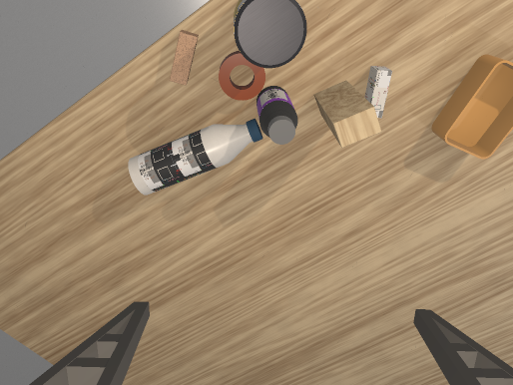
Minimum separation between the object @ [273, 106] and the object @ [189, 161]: 0.3 inches
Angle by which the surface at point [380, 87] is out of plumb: 89°
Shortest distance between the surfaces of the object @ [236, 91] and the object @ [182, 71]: 1.4 inches
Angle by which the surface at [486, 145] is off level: 90°
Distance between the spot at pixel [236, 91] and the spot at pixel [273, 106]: 3.0 inches
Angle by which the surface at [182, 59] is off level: 0°
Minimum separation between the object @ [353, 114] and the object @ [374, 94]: 0.6 inches
